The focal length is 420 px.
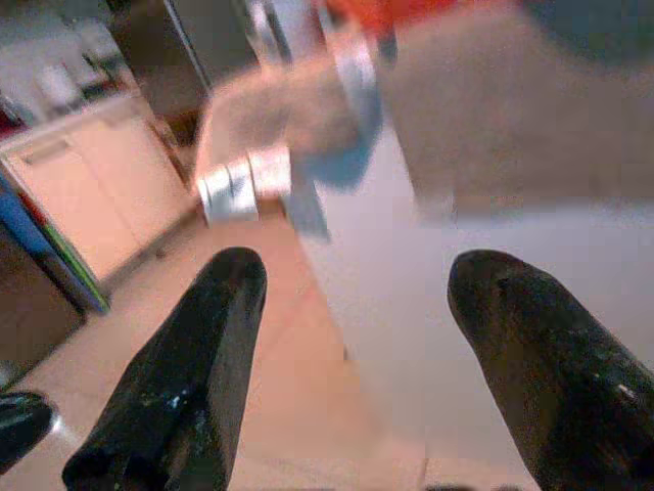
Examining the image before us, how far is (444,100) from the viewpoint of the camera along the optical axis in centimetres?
38.4

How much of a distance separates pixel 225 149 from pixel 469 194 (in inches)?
11.75

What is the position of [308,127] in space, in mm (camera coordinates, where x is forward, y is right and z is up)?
(460, -22, 126)

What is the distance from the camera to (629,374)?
0.191 ft

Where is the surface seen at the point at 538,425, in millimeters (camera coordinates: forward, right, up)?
(69, 35, -31)

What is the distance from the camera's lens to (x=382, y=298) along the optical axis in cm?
59.6

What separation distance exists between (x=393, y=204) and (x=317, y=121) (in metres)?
0.128

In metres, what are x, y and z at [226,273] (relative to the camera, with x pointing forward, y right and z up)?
(0.086, -0.021, -0.007)

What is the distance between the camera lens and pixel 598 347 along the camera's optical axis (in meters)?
0.062

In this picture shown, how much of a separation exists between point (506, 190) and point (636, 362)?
1.242 ft

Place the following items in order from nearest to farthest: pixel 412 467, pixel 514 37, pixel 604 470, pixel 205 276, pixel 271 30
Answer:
pixel 604 470, pixel 205 276, pixel 514 37, pixel 271 30, pixel 412 467

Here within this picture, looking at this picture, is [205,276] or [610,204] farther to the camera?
[610,204]

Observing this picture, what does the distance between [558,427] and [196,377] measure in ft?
0.183

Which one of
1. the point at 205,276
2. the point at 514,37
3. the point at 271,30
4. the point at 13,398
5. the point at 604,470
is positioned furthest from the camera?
the point at 271,30

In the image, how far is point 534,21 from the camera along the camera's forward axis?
1.032ft

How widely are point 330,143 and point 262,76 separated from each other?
0.104m

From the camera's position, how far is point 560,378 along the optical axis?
62mm

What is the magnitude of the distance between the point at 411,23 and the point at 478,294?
13.96 inches

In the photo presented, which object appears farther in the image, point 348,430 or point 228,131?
point 348,430

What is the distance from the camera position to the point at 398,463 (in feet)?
2.750

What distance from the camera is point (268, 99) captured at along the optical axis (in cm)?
45.8

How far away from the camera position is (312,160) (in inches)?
19.56

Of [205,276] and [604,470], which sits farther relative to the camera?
[205,276]
